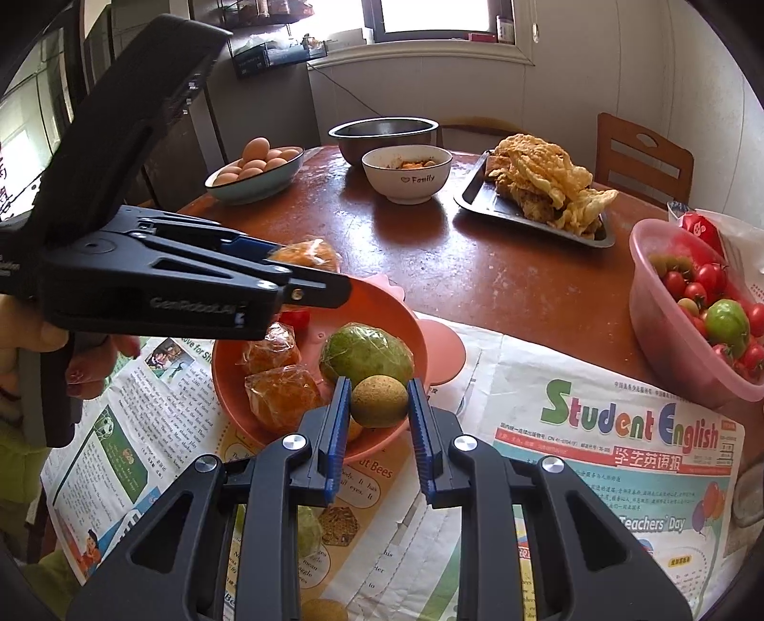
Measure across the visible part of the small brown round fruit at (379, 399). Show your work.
Real size ≈ 2.1 cm
Edges: (379, 375), (379, 428)
Size in pixels = 428 - 375 = 53 px
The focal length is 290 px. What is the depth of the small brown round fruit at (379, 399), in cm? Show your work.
Depth = focal length · real size / size in pixels = 290 · 2.1 / 53 = 11.5 cm
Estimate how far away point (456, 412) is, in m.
0.167
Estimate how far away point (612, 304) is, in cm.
21.2
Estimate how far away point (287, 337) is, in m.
0.184
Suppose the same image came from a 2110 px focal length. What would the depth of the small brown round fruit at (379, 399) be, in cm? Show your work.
Depth = focal length · real size / size in pixels = 2110 · 2.1 / 53 = 83.6 cm
